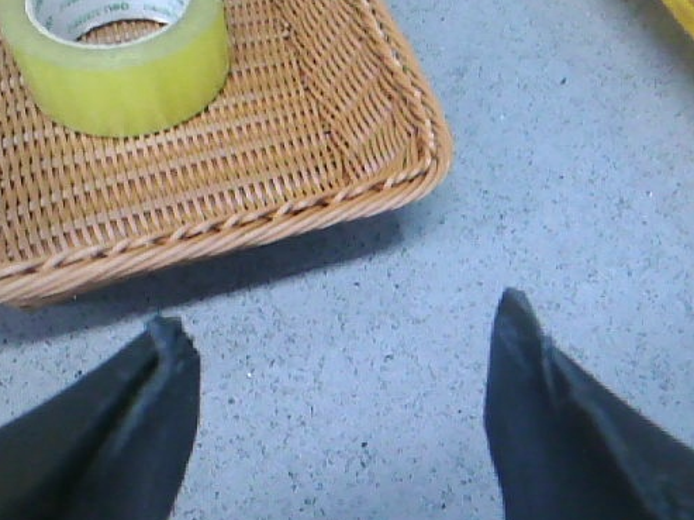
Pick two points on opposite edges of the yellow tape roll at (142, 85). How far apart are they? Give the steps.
True span ≈ 10.1 cm
Edges: (12, 49), (224, 17)
Apparent span = √((224 - 12)² + (49 - 17)²) = 214 px
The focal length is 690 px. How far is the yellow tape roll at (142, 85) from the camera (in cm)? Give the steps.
Distance = focal length × true span / apparent span = 690 × 10.1 / 214 = 32.6 cm
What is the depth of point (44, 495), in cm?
6.8
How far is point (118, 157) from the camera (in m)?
0.363
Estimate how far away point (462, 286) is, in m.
0.342
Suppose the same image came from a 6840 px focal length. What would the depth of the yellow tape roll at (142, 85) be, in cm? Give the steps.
Distance = focal length × true span / apparent span = 6840 × 10.1 / 214 = 322.8 cm
